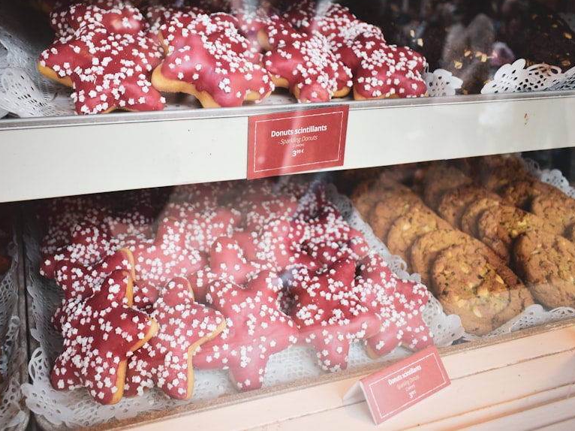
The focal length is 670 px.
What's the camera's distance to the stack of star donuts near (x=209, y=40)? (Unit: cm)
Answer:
53.2 cm
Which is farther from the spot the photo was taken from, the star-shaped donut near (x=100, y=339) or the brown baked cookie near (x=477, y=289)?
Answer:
the brown baked cookie
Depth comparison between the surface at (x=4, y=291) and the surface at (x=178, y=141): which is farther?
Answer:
the surface at (x=4, y=291)
